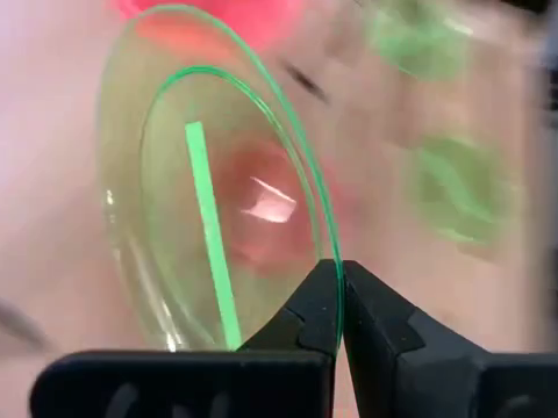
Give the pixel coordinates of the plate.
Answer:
(213, 174)

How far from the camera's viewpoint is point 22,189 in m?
0.401

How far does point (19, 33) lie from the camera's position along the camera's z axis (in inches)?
17.82

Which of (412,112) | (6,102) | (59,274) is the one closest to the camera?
(59,274)

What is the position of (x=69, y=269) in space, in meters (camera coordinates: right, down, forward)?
(-0.205, 0.060, 0.383)

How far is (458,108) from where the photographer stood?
0.498 meters

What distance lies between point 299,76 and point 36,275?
0.366m

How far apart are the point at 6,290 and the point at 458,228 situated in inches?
19.10

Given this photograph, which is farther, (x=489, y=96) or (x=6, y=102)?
(x=489, y=96)

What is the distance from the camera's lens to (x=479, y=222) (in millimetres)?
452

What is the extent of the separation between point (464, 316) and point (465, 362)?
435mm

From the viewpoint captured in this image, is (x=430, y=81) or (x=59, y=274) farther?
(x=430, y=81)

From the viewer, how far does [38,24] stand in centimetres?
45.9

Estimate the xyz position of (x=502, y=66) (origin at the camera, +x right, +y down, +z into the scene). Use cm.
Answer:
(33.1, -21.1, 53.0)

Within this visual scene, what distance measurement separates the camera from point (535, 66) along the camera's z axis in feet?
1.761

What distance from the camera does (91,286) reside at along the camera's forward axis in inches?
14.99

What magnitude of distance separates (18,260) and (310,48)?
0.412 m

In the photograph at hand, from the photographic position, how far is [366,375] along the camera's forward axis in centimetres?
7.5
